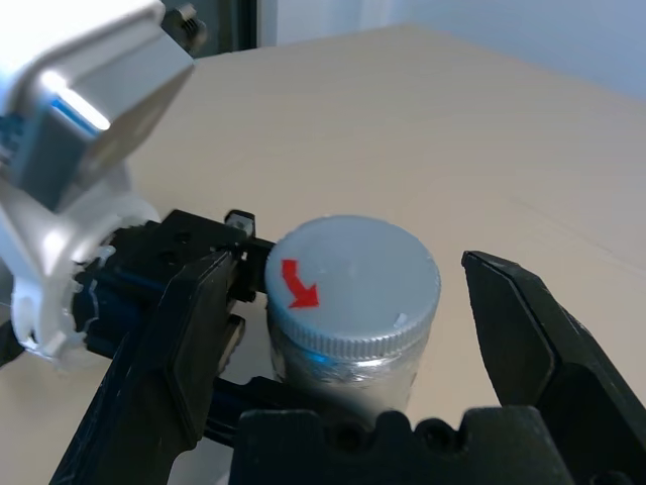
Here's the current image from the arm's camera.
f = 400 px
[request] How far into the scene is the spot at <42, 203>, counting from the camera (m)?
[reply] It's 0.141 metres away.
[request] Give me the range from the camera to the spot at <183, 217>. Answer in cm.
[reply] The depth is 17.8 centimetres.
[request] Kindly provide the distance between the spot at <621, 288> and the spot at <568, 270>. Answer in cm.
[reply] approx 4.8 centimetres
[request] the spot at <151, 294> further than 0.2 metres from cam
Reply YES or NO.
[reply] NO
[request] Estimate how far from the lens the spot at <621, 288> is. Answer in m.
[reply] Roughly 0.380 metres from the viewpoint.
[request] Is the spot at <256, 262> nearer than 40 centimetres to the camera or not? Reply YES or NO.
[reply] YES
